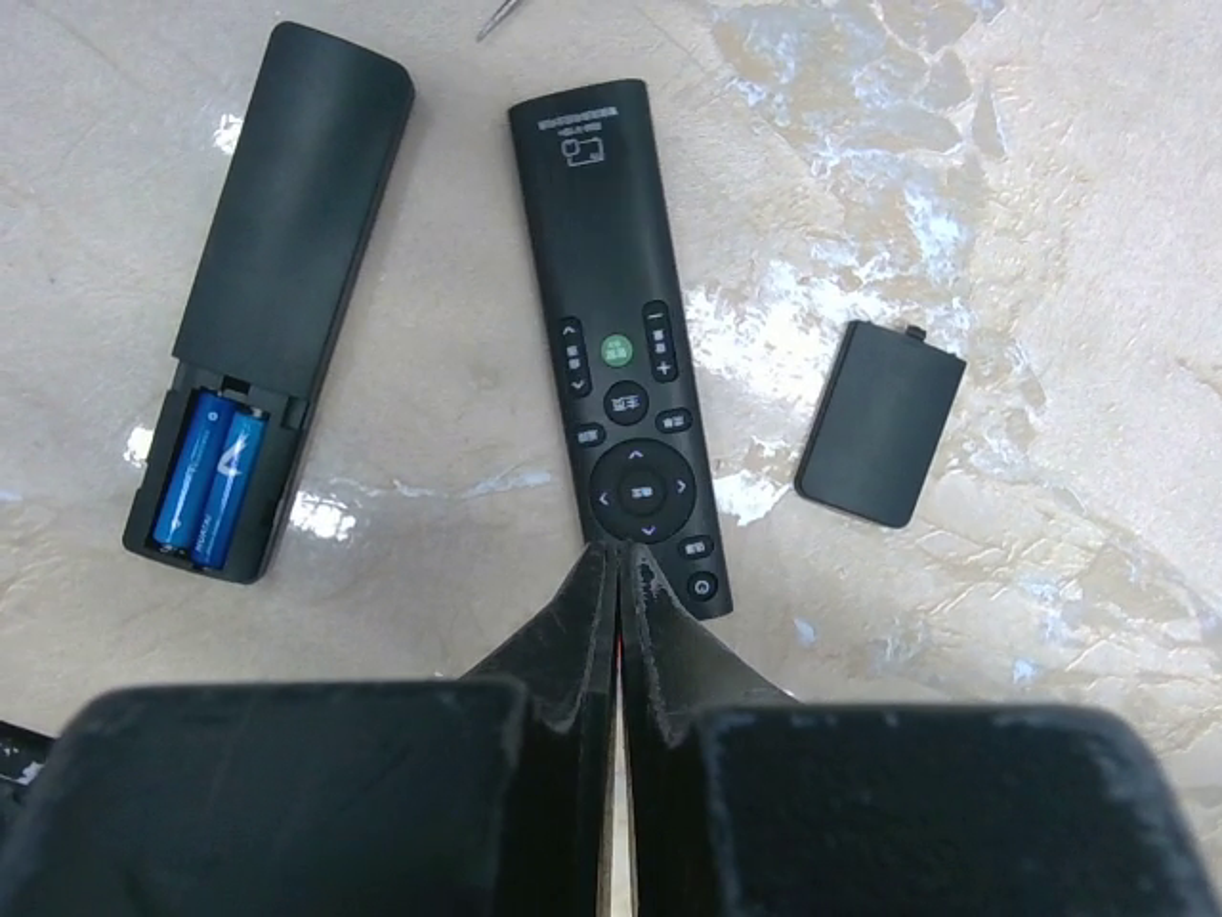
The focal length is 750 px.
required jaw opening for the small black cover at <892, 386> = 0.04 m
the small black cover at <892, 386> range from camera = 0.23 m
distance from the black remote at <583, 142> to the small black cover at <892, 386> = 0.11 m
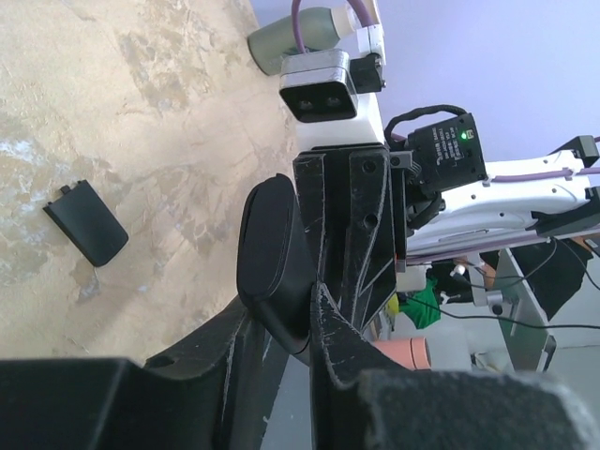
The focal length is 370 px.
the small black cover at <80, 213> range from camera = 0.26 m
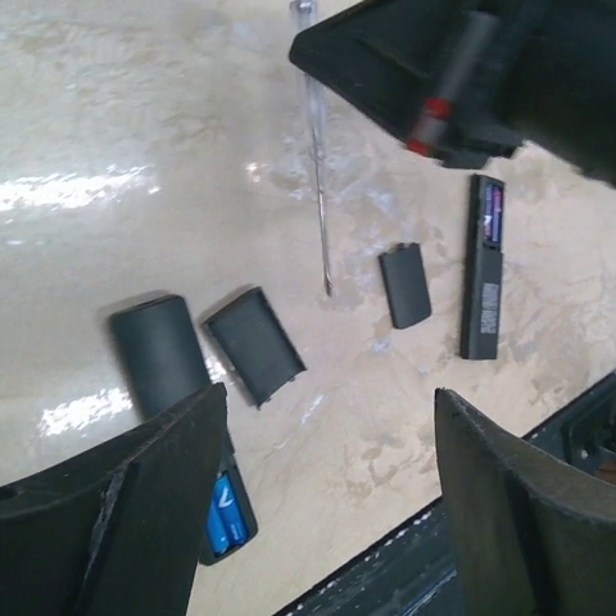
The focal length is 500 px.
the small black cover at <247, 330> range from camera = 0.28 m
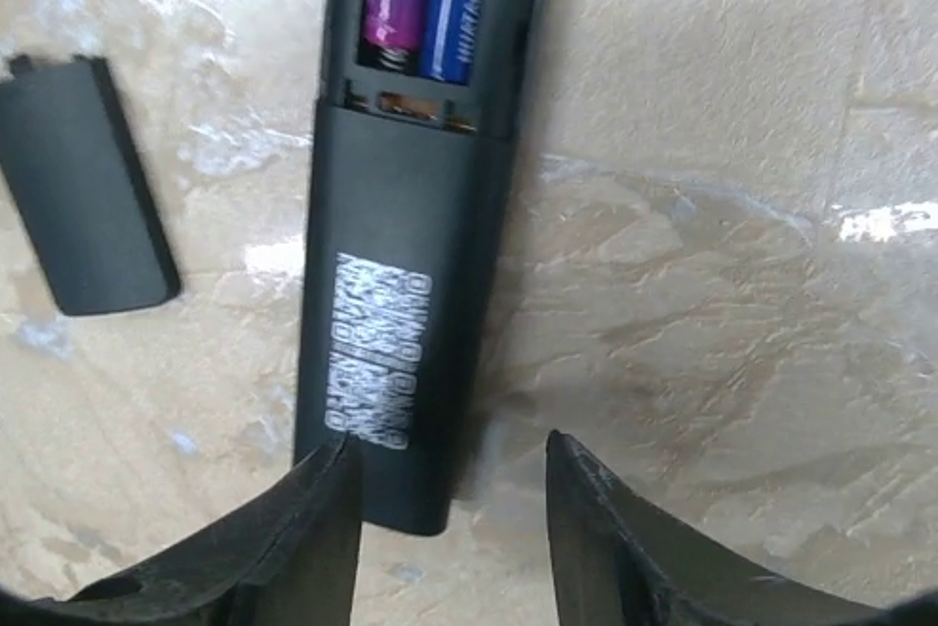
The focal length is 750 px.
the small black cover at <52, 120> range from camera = 0.17 m
